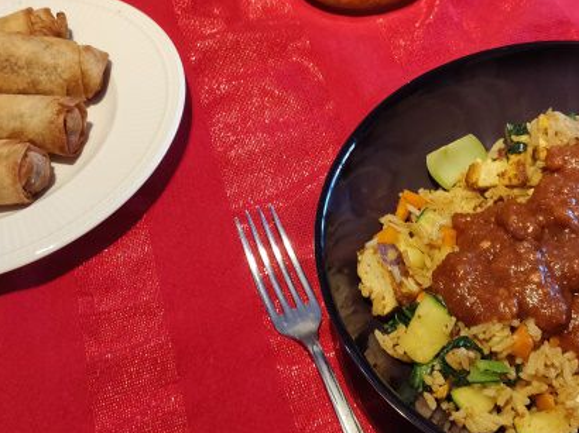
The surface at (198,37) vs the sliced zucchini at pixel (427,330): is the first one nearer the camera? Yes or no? no
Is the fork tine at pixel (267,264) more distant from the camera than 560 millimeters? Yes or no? no
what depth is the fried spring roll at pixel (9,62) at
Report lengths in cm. 46.8 centimeters
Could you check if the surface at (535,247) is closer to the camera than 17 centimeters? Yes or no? no
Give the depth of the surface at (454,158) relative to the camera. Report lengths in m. 0.416 meters
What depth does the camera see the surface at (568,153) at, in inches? 15.5 inches
